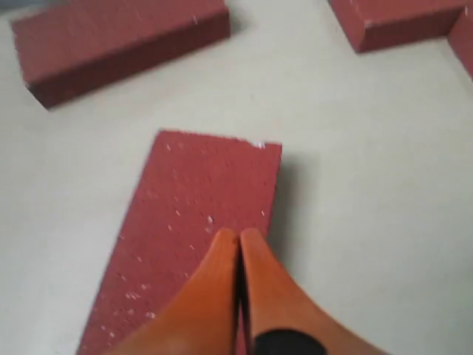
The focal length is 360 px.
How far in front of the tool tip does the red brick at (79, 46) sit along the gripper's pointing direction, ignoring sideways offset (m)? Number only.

0.311

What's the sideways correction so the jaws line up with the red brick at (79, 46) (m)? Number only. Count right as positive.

-0.169

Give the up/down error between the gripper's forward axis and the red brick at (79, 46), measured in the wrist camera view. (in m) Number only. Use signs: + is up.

+0.049

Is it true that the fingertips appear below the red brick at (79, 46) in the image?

yes

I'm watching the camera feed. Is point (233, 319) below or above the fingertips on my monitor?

below

